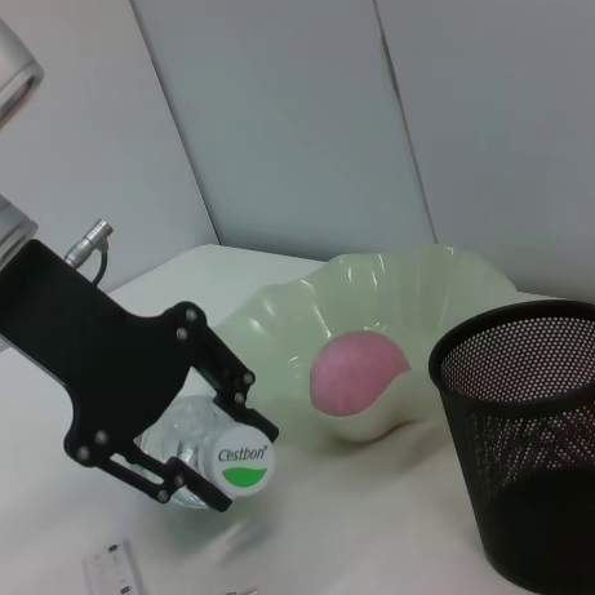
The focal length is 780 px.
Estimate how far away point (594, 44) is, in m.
0.47
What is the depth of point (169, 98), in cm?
93.1
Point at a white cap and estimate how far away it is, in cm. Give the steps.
Pixel: (239, 461)
Opposite edges: (216, 486), (261, 433)
Size in the image = √((261 − 216)² + (486 − 433)²) = 70 px
Actual size ≈ 3.4 cm
Depth = focal length × actual size / size in the image = 780 × 3.4 / 70 = 37.9 cm
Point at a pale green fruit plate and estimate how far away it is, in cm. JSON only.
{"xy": [420, 300], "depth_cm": 59.0}
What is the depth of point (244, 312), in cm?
59.7
